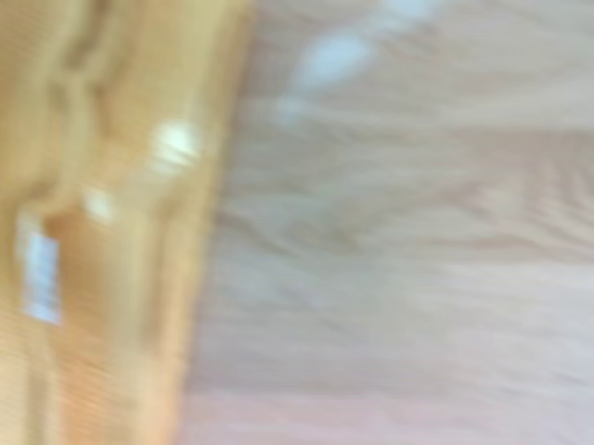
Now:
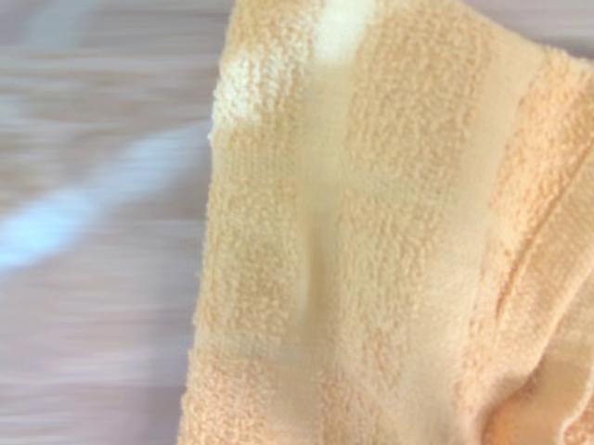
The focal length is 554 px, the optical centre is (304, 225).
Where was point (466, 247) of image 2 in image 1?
out of view
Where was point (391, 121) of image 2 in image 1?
out of view
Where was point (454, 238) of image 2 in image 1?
out of view
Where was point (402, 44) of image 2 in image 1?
out of view
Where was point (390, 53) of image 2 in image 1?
out of view
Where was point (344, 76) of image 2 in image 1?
out of view
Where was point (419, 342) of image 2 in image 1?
out of view
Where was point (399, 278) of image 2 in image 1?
out of view
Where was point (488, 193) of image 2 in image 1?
out of view
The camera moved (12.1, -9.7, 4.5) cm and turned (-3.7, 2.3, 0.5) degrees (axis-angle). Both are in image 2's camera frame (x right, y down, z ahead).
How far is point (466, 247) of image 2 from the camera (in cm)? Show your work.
Same point in image 1: out of view, so can't triangulate
Depth ≈ 19.5 cm
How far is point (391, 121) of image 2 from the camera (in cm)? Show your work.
Same point in image 1: out of view, so can't triangulate
Depth ≈ 18.5 cm
